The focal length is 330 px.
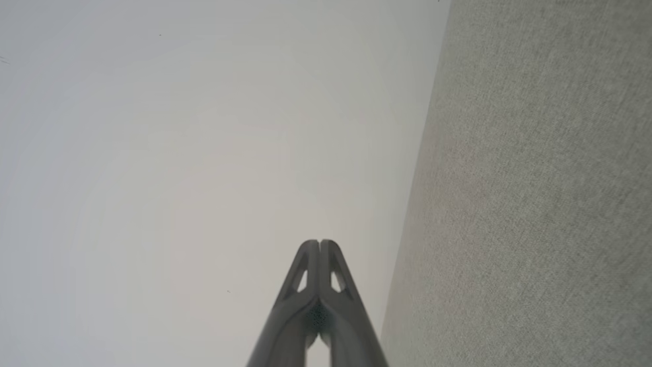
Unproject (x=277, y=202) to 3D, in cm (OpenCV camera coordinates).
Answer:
(-9.5, 3.6, 62.3)

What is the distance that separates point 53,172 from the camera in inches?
21.52

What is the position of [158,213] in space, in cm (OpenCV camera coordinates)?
(-32.0, 5.9, 61.0)

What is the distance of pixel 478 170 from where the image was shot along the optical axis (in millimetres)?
236

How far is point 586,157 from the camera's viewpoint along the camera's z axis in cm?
14.7

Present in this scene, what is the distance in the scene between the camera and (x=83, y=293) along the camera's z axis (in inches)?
26.97

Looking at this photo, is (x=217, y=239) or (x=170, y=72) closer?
(x=170, y=72)

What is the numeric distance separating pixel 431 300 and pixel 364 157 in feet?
1.05

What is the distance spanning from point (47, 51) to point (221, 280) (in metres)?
0.51

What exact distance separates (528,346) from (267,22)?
1.610 ft

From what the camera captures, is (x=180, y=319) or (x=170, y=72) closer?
(x=170, y=72)

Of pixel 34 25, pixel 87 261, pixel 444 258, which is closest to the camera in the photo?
pixel 444 258

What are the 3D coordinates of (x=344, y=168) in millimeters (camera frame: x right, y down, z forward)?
(33, -26, 604)

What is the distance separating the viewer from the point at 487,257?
8.63 inches

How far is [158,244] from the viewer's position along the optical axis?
25.26 inches

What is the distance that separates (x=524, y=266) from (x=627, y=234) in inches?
2.48

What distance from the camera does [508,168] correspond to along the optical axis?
202 millimetres

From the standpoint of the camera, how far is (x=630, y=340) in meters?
0.12

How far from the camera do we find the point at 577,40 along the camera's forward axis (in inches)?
6.08

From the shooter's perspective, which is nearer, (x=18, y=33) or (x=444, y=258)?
(x=444, y=258)

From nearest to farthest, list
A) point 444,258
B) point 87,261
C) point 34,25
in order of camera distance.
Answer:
point 444,258 → point 34,25 → point 87,261

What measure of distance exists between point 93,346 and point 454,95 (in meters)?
0.97

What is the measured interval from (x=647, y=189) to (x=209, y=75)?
522mm
